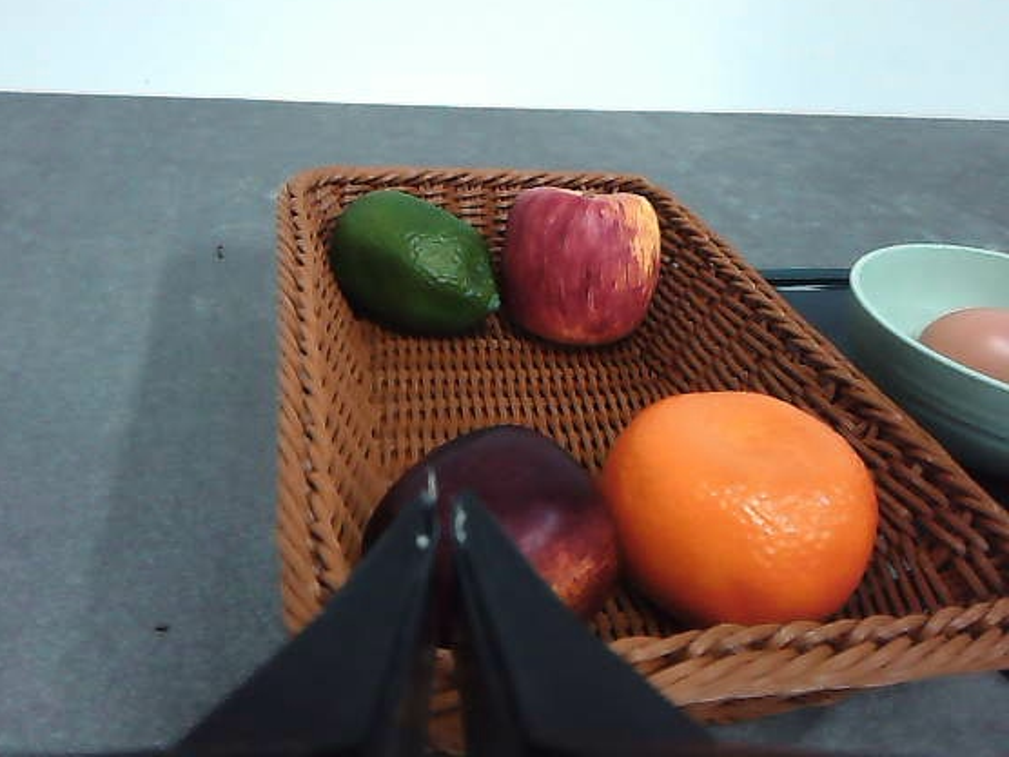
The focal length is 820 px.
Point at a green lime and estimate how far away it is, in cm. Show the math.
Position in the image: (414, 260)
Opposite edges: (334, 227), (498, 309)
Apparent span = √((498 - 334)² + (309 - 227)²) = 183 px
True span ≈ 8.3 cm
Distance = focal length × true span / apparent span = 820 × 8.3 / 183 = 37.2 cm
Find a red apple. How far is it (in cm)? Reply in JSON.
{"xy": [579, 260], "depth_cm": 34.3}
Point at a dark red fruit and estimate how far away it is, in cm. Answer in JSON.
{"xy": [510, 505], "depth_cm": 20.7}
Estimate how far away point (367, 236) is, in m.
0.360
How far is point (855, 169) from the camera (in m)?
0.677
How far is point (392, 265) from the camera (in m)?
0.355
